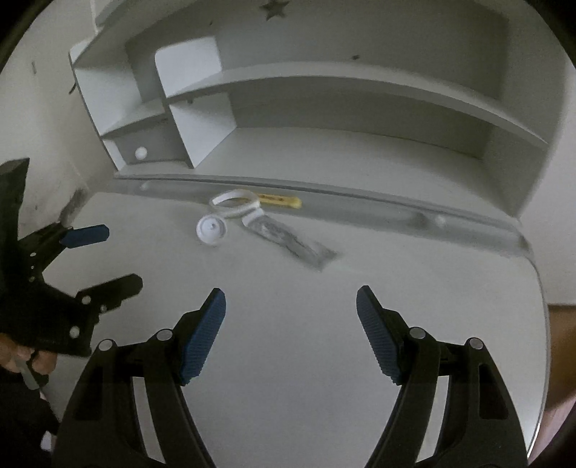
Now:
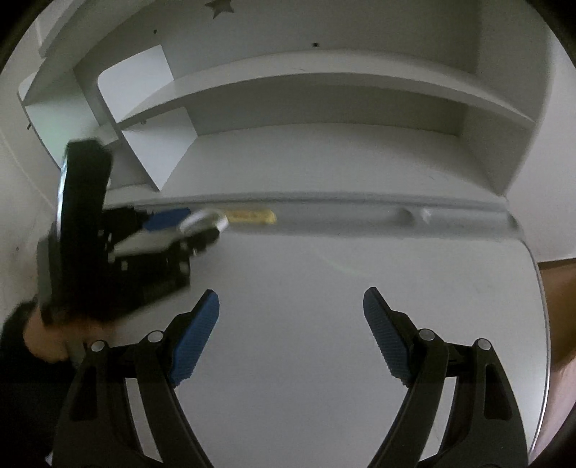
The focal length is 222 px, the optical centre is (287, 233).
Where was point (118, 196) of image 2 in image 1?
[153, 168]
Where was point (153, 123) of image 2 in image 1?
[198, 105]
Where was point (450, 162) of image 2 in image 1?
[469, 181]
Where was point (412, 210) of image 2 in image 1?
[428, 215]
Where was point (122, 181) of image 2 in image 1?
[160, 156]
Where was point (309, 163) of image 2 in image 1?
[338, 163]
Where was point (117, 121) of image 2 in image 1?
[167, 95]
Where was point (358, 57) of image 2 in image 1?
[393, 71]
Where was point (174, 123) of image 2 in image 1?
[216, 110]
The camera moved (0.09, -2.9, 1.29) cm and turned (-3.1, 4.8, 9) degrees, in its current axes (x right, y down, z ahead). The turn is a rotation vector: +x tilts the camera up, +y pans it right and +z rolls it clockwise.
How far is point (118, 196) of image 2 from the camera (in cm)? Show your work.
In image 1: (153, 168)
Lens distortion: too large to triangulate
Estimated depth: about 30.0 cm
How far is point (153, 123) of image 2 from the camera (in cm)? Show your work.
In image 1: (198, 105)
Lens distortion: too large to triangulate
Estimated depth: about 24.4 cm
